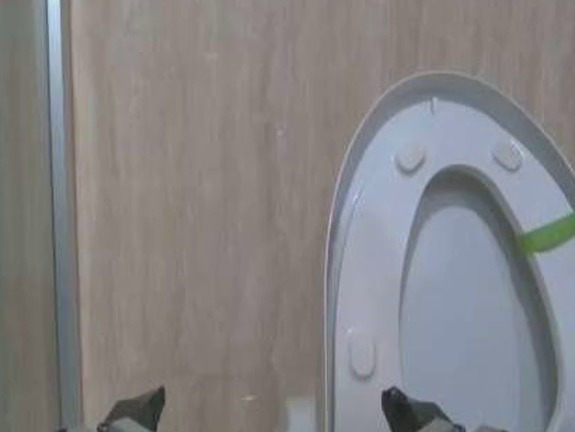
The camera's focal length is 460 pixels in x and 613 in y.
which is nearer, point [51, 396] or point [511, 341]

It's point [511, 341].

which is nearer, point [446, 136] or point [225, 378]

It's point [446, 136].

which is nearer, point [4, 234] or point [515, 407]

It's point [515, 407].

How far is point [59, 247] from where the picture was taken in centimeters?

About 84.0 cm from the camera.

